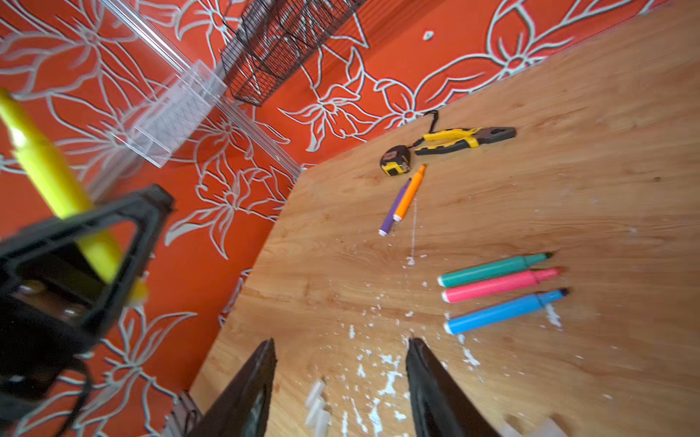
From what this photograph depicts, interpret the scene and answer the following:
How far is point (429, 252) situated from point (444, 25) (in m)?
0.411

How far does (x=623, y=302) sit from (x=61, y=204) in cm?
40.8

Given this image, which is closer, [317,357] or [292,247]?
[317,357]

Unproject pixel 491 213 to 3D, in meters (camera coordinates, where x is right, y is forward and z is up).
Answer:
(0.207, 0.339, -0.003)

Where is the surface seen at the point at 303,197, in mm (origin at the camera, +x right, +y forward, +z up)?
(-126, 811, 43)

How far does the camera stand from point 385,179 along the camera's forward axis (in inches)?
21.79

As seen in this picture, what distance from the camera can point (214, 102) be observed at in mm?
679

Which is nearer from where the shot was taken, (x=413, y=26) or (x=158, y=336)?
(x=413, y=26)

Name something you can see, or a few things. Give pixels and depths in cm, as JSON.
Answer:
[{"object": "pen caps", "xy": [316, 404], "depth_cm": 35.1}]

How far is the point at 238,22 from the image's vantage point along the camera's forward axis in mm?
593

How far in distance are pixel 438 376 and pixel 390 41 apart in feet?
1.963

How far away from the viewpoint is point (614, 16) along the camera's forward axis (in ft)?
1.258

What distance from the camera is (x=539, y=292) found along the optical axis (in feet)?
0.834

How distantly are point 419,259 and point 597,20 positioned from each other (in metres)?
0.461

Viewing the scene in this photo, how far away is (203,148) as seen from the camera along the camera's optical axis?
776mm

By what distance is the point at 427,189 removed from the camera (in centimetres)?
44.7

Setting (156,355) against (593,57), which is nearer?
(593,57)

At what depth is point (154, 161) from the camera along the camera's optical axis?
645 millimetres
